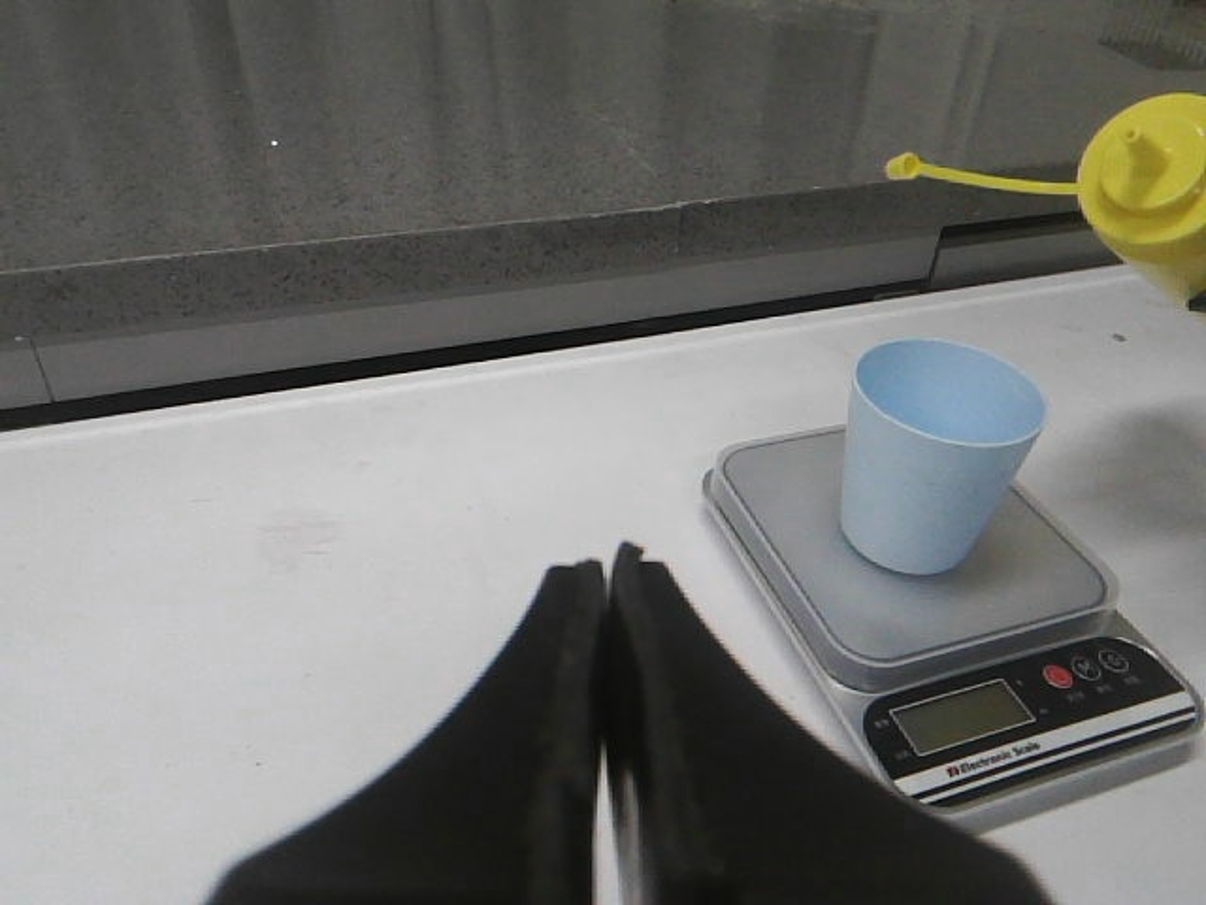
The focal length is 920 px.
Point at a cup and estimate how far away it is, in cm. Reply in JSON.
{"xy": [939, 453], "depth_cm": 35.4}
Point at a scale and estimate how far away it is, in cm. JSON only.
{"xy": [1026, 585], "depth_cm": 40.7}
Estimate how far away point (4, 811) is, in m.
0.34
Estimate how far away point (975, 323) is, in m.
0.66
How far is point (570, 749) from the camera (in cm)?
7.5
